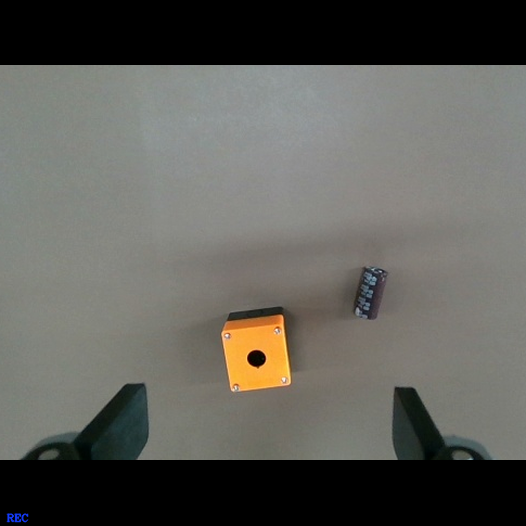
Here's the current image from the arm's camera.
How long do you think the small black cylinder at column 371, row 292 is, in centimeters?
6.7 cm.
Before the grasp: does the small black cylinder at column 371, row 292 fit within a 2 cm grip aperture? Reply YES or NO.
NO.
